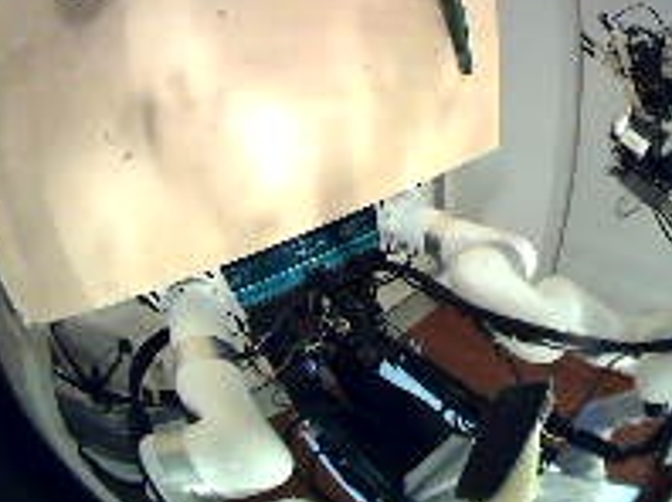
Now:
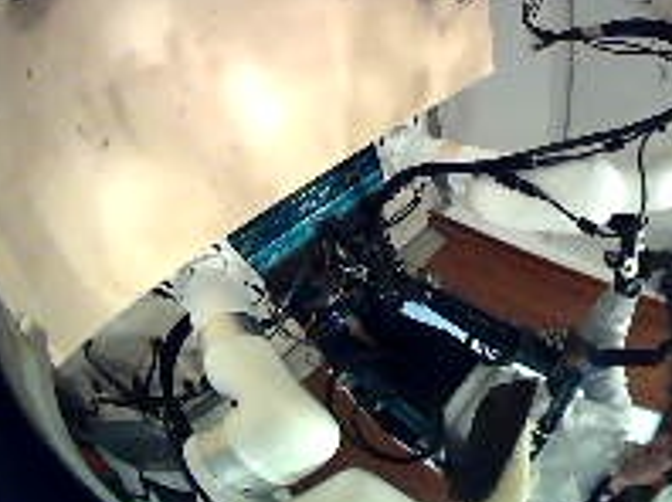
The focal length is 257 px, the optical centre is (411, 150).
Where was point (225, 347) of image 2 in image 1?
[200, 367]
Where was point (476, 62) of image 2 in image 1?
[482, 140]
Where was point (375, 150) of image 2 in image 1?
[374, 212]
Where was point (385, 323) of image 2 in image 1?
[358, 381]
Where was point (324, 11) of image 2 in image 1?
[346, 79]
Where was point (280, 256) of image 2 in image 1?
[266, 294]
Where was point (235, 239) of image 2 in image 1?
[227, 270]
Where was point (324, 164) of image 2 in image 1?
[323, 218]
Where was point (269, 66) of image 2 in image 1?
[290, 120]
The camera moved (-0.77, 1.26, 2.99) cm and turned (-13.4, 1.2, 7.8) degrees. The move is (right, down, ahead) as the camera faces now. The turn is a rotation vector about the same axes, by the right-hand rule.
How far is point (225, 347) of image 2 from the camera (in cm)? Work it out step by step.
Same point in image 1: (200, 367)
Lens distortion: too large to triangulate
Depth ≈ 19.3 cm
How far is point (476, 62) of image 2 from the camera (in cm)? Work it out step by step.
Same point in image 1: (482, 140)
Lens distortion: small
Corrected for the turn = (482, 140) rotated by (13.4, -1.2, -7.8) degrees = (473, 69)
Parallax in y = 69 - 62 = 7 px, too small to triangulate
Depth ≈ 66.9 cm
